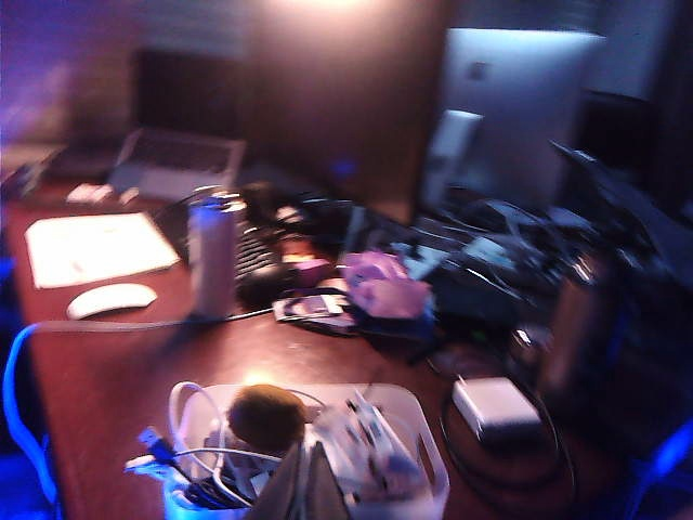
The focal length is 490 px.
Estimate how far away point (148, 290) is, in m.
0.84
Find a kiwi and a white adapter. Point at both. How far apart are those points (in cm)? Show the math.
Kiwi: pixel (265, 414), depth: about 43.2 cm
White adapter: pixel (499, 414), depth: about 58.0 cm
Difference in the image plane: about 25.3 cm
Depth difference = 58.0 - 43.2 = 14.8 cm
Distance = sqrt(difference in the image plane^2 + depth difference^2) = sqrt(25.3^2 + 14.8^2) = 29.3 cm
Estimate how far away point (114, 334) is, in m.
0.71
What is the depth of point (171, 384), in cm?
61.8
